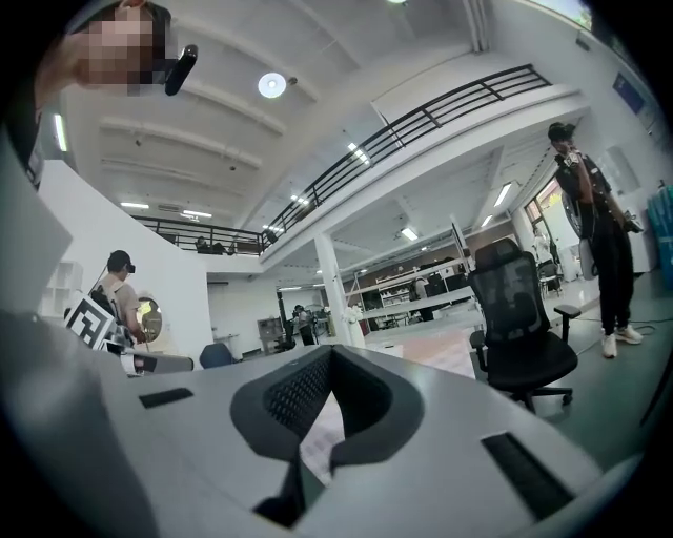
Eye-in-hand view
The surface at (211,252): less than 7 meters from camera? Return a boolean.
true
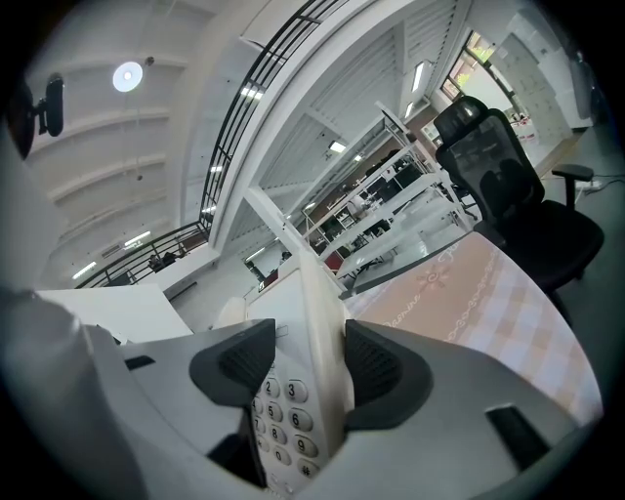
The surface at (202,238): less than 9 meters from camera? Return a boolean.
true
